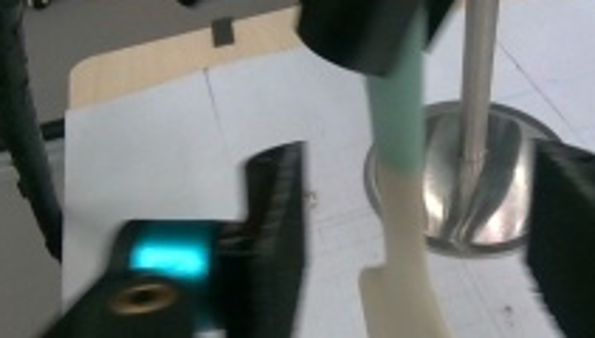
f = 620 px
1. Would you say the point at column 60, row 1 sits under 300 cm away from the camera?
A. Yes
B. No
A. Yes
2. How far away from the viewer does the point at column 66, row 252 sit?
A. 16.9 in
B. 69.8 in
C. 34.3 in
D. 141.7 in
A. 16.9 in
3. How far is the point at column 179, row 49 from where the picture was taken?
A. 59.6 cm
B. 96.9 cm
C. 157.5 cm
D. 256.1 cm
A. 59.6 cm
